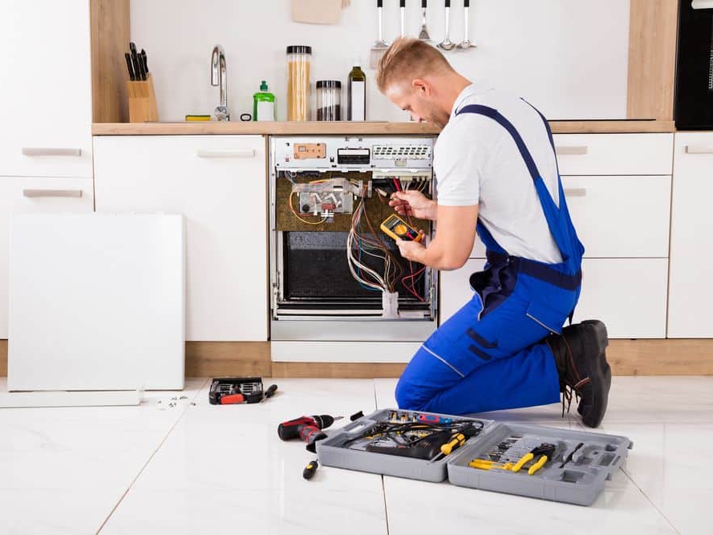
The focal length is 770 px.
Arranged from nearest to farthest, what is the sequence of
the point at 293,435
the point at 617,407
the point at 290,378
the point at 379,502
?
1. the point at 379,502
2. the point at 293,435
3. the point at 617,407
4. the point at 290,378

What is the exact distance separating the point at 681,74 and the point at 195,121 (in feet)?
5.87

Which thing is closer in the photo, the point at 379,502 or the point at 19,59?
the point at 379,502

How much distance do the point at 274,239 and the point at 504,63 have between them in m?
1.31

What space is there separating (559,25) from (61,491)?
2690mm

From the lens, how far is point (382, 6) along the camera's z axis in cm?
329

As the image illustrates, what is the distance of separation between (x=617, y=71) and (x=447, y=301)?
1353 mm

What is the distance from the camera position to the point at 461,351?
2.18 metres

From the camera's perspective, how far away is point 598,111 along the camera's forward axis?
10.8 feet

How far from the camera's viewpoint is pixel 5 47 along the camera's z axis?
9.01ft

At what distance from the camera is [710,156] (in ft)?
8.98

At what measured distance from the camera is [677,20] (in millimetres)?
2780

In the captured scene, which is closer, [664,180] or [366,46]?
[664,180]

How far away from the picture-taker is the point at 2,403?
241 centimetres

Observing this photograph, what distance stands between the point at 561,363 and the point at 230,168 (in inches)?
52.6

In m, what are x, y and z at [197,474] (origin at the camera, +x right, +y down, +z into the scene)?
(-0.36, 0.47, 1.77)

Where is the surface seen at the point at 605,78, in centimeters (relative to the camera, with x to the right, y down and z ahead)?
(108, -82, 330)

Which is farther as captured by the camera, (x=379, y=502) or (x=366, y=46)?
(x=366, y=46)

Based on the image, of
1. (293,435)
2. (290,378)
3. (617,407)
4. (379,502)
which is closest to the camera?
(379,502)

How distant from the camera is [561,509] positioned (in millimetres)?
1535

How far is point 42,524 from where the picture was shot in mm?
1484

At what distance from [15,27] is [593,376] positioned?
228 centimetres

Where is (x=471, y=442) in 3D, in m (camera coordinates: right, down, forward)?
(0.27, 0.42, 1.83)
